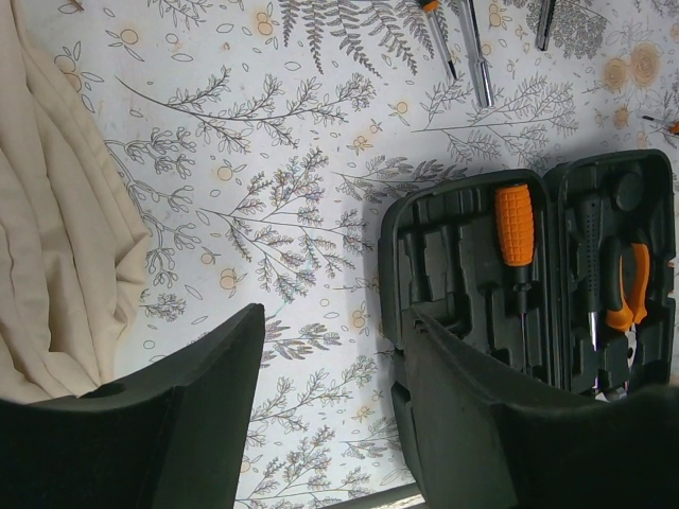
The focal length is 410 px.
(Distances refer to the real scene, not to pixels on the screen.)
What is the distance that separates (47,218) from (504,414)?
236 millimetres

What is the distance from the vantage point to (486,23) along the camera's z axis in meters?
0.312

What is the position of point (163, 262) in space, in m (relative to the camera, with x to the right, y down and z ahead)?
(-0.109, 0.001, 0.251)

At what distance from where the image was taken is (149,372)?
0.085 metres

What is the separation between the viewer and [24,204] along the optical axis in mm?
197

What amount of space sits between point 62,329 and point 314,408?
17.1 centimetres

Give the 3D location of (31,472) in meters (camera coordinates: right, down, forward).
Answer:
(-0.032, 0.022, 0.042)

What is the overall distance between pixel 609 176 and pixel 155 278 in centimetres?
38.8

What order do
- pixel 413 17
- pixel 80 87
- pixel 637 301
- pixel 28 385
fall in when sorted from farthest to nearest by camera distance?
pixel 637 301, pixel 413 17, pixel 80 87, pixel 28 385

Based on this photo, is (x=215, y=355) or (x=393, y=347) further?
(x=393, y=347)

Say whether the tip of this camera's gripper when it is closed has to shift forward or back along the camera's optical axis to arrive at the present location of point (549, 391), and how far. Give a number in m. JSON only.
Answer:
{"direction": "back", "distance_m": 0.076}

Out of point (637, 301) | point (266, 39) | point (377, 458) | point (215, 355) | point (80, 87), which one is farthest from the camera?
point (637, 301)

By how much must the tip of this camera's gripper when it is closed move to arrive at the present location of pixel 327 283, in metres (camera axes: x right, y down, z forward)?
(-0.007, -0.002, 0.143)

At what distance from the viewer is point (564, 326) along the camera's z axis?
13.44 inches

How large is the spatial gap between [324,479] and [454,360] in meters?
0.268

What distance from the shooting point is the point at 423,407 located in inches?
4.43

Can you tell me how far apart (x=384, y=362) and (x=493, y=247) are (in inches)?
4.87

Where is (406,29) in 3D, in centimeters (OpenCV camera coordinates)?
(4.6, -16.3, 28.9)

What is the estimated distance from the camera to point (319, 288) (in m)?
0.291

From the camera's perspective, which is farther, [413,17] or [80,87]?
[413,17]

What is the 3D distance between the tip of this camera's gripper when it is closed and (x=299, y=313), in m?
0.142

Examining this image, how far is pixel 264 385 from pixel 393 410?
108 mm

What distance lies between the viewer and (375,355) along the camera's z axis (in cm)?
31.5

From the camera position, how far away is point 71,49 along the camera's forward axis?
21.9 cm

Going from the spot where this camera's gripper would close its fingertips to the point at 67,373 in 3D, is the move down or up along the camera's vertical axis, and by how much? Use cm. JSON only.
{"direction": "down", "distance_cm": 3.8}

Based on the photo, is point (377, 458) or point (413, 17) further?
point (377, 458)

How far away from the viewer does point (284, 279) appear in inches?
11.06
